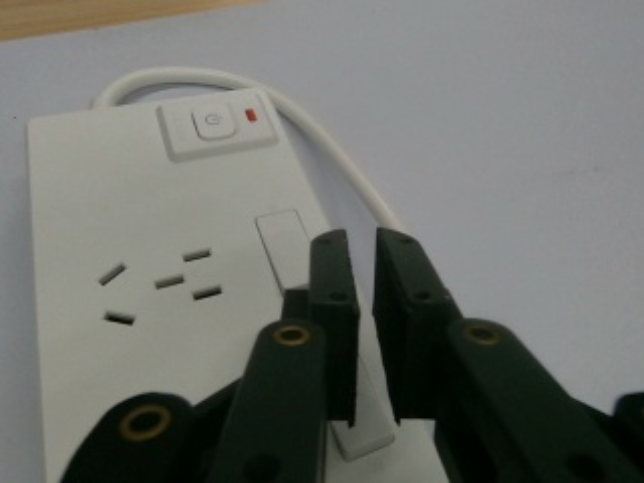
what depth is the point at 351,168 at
165 millimeters
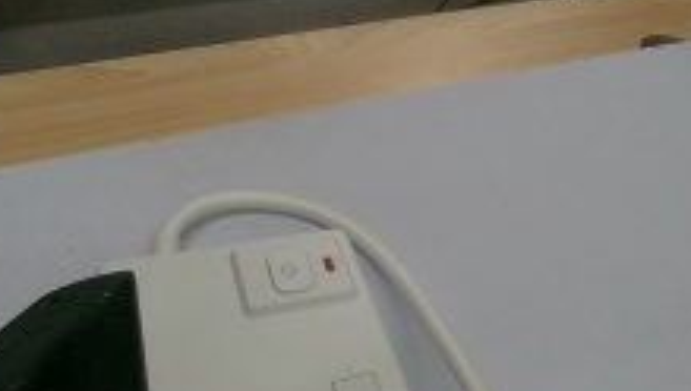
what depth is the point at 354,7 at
1670 millimeters
